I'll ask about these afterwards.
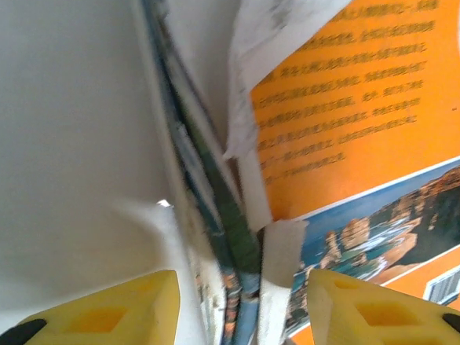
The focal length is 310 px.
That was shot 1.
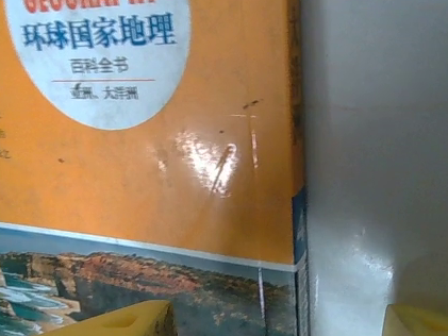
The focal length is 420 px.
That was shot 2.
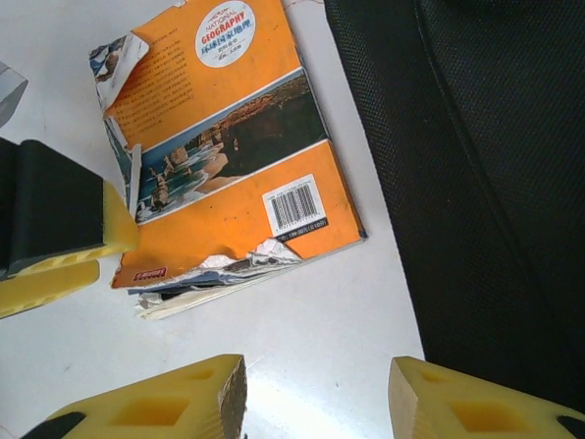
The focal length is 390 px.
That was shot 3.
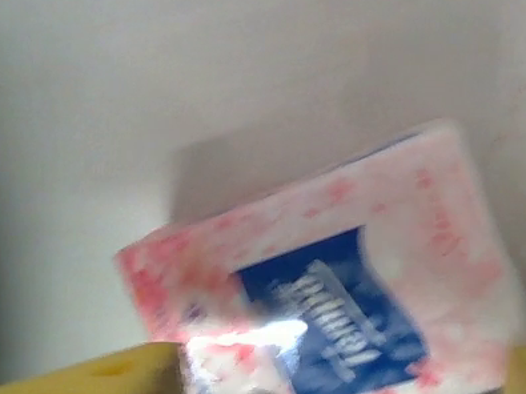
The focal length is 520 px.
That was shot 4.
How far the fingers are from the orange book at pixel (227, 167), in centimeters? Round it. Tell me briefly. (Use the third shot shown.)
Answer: It's 19cm.
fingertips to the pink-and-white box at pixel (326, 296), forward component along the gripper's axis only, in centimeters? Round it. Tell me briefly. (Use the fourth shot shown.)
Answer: The pink-and-white box at pixel (326, 296) is 1cm ahead.
